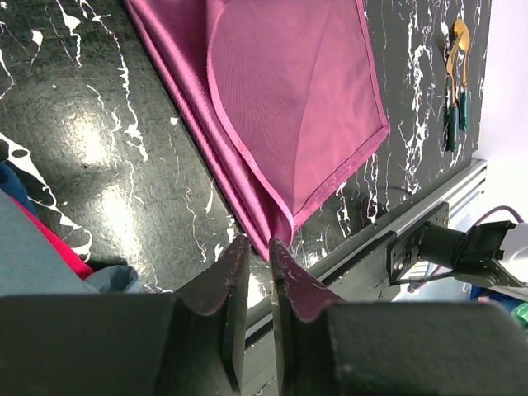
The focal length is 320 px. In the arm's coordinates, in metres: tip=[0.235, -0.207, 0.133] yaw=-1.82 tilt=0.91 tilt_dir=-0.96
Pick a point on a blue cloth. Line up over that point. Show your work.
Blue cloth: at (11, 186)
Going straight down, the gripper lands at: (156, 198)
Offset right in the picture ≈ -0.085 m
Offset up in the picture ≈ 0.021 m
Picture right, in the arm's axes = (cos(yaw), sin(yaw)) = (cos(-1.82), sin(-1.82)) = (-0.247, -0.969)
Picture up, in the arm's axes = (-sin(yaw), cos(yaw)) = (0.969, -0.247)
Move = offset right · picture right + offset up · picture up = -0.085 · (-0.247, -0.969) + 0.021 · (0.969, -0.247) = (0.041, 0.077) m
New position = tip + move = (0.235, -0.207) + (0.041, 0.077) = (0.276, -0.130) m
Length of the move = √(0.041² + 0.077²) = 0.087 m
Lined up already (within 0.02 m)? 0.087 ≥ 0.02, so no
